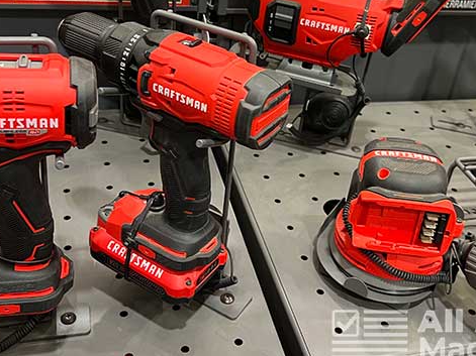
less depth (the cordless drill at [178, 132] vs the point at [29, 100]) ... The point at [29, 100]
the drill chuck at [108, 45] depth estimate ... 49.5 cm
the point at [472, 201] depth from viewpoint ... 67.1 cm
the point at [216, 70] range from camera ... 45.8 cm
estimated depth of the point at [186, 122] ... 47.6 cm
